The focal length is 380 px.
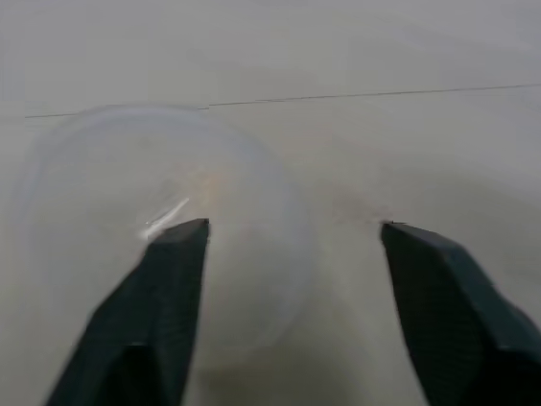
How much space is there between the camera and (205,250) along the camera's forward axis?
3.71 inches

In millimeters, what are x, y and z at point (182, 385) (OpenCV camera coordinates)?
(-17, 35, 72)

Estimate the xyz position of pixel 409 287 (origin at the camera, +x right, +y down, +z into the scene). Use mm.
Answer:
(31, 19, 84)

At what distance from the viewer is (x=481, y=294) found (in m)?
0.064

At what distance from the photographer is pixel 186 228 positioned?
88mm

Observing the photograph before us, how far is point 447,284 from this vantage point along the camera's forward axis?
2.71 inches

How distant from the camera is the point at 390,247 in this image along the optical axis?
0.311ft

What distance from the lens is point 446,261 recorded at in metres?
0.070

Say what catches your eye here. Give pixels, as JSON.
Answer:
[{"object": "clear funnel", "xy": [155, 170]}]

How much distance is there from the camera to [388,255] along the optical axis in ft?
0.316

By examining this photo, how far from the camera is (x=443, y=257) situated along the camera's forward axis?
0.071m
